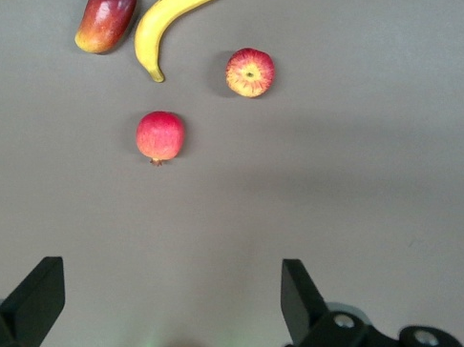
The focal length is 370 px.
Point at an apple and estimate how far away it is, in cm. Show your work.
Position in the image: (251, 70)
Edges: (226, 65), (273, 80)
Span in pixels = sqrt((273 - 226)**2 + (80 - 65)**2) = 49 px
Real span ~ 7.3 cm
Depth = focal length * real span / span in pixels = 370 * 7.3 / 49 = 55.1 cm
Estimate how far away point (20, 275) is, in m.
0.694
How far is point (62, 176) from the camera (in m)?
0.655
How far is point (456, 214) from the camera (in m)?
0.639
